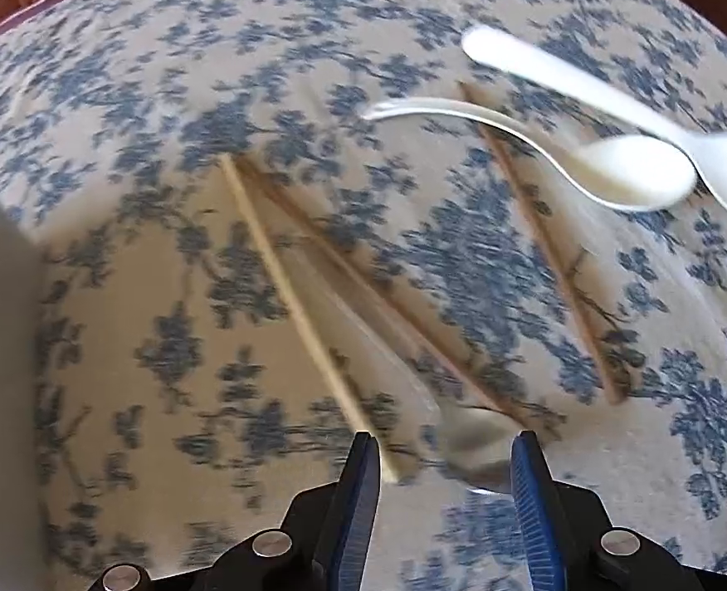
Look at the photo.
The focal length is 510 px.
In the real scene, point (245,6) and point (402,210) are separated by 29.1 cm, point to point.
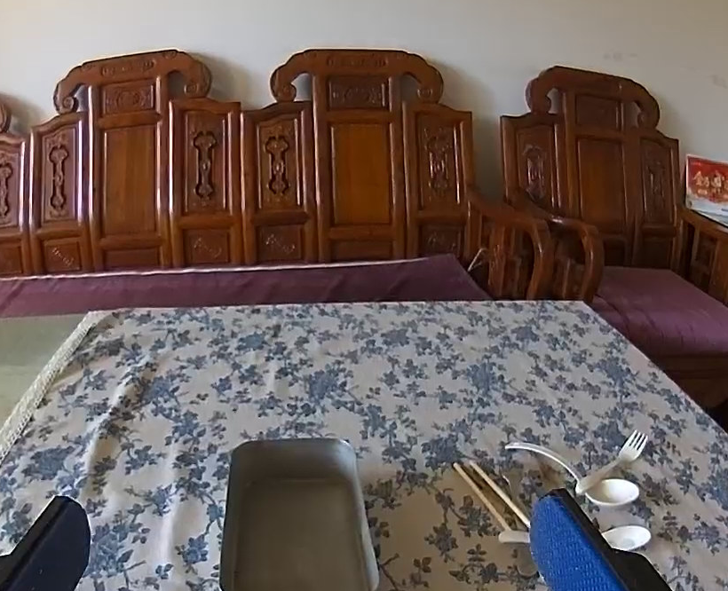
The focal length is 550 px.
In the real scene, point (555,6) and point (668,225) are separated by 83.8 cm, point to point.
